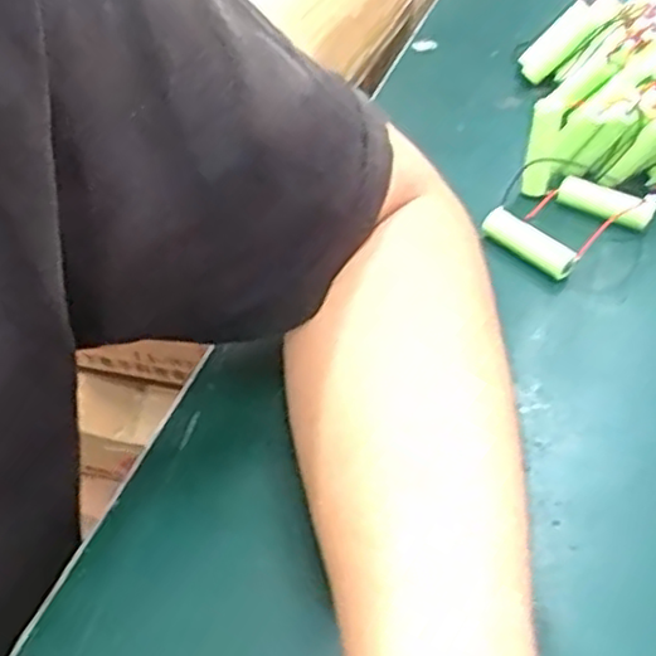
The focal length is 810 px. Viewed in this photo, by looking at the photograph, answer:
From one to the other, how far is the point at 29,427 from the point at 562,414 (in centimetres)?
21.3

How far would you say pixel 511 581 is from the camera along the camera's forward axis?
0.248 meters

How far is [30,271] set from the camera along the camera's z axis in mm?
238

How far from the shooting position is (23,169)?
0.710 ft

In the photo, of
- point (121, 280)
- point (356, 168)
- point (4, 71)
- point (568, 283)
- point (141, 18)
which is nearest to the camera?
point (4, 71)

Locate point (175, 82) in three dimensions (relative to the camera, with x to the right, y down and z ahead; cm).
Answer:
(-4.3, -7.0, 23.4)

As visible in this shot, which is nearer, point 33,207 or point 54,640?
point 33,207

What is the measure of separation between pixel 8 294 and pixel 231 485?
0.391 ft

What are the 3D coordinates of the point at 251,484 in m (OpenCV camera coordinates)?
(-0.030, 0.060, 0.311)

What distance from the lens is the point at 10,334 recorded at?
246 millimetres

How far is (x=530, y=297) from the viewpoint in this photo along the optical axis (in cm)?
39.2

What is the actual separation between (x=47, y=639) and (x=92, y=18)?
8.00 inches

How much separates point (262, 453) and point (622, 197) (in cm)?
24.3

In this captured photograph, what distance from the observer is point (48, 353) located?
26.3cm

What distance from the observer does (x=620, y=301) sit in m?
0.394

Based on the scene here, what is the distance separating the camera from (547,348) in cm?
36.6

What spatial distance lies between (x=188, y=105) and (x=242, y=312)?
3.05 inches

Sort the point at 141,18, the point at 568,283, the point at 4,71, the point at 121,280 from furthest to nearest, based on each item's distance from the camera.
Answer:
the point at 568,283
the point at 121,280
the point at 141,18
the point at 4,71

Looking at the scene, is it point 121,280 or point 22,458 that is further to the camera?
point 22,458

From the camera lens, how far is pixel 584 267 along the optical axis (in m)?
0.409

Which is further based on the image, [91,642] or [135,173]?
[91,642]

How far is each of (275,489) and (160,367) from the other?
41.1 cm

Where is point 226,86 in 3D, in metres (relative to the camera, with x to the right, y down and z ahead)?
(-0.030, -0.072, 0.245)
